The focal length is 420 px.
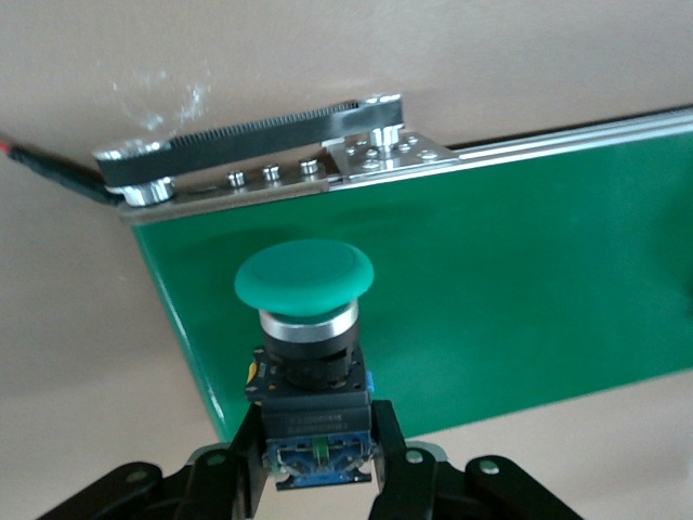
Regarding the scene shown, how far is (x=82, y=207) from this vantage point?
0.217 metres

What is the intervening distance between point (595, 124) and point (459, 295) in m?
0.144

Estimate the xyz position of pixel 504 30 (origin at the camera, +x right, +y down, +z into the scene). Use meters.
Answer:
(0.079, -0.120, 0.214)

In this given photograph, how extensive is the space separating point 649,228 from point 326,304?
0.173 m

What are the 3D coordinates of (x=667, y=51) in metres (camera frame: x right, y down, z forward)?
(0.178, -0.120, 0.234)

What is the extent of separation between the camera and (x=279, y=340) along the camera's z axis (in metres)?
0.115

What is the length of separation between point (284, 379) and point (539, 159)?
134mm

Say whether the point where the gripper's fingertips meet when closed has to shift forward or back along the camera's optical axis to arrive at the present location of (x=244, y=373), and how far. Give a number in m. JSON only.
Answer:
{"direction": "forward", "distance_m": 0.035}

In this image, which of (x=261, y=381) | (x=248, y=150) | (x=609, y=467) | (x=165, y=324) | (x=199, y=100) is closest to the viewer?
(x=261, y=381)

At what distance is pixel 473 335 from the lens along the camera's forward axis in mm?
208

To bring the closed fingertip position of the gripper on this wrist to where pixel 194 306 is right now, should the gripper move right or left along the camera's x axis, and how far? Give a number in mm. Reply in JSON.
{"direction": "left", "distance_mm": 56}

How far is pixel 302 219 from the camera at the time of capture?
0.168 m

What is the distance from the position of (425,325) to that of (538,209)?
0.239 ft

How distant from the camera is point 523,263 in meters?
0.194

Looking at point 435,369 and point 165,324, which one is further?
point 165,324

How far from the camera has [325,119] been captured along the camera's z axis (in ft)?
0.573

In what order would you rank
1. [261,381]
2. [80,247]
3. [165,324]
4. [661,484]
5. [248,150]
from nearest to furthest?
[261,381], [248,150], [80,247], [165,324], [661,484]

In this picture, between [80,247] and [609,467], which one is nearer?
[80,247]

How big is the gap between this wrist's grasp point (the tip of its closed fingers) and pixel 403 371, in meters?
0.060

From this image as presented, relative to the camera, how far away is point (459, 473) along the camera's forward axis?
0.378 ft

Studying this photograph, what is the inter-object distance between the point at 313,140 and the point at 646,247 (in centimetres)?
16.8

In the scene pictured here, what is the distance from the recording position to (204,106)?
20.5 cm

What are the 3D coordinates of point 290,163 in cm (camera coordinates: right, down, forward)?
(-2.5, -4.4, 18.0)

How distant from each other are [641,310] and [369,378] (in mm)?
167

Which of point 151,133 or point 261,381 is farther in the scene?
point 151,133

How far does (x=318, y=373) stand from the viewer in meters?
0.120

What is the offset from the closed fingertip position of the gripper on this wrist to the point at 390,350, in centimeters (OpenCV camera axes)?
(3.0, -2.1, 3.9)
